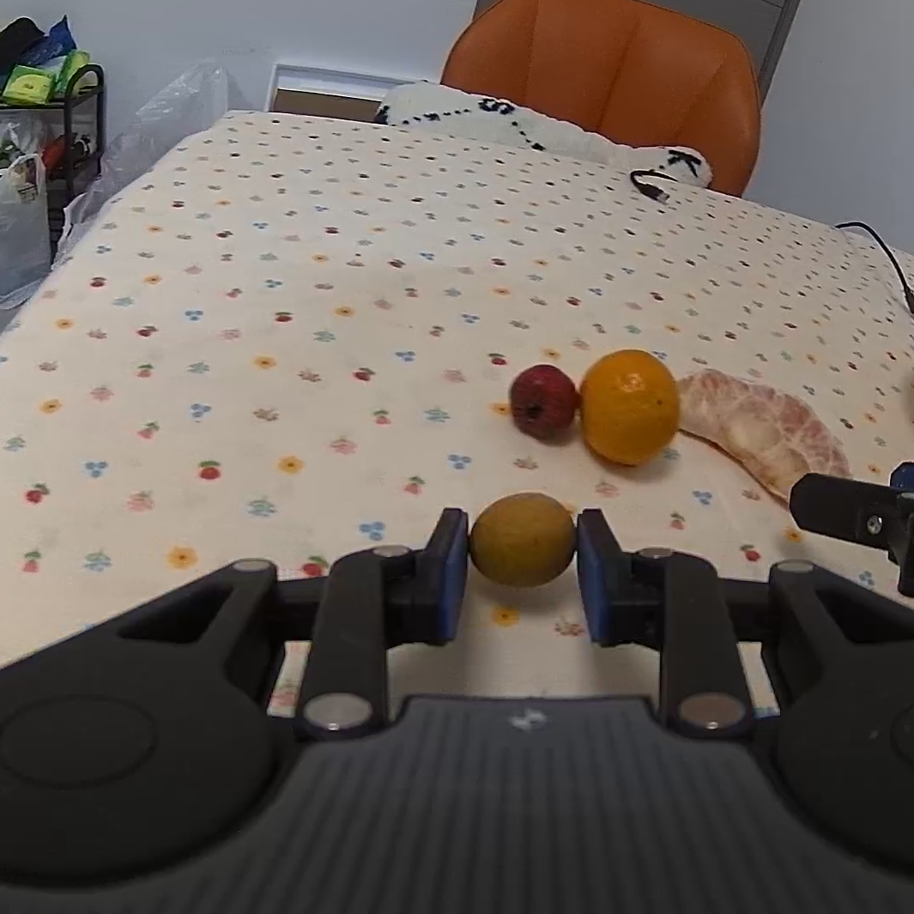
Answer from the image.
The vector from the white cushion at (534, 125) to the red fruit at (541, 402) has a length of 719 millimeters.
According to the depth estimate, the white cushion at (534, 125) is 845 millimeters from the camera.
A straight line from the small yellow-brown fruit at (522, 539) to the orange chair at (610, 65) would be 927 millimeters long.
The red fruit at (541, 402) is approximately 25 millimeters in width.
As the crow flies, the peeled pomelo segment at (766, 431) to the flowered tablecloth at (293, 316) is 198 millimeters.
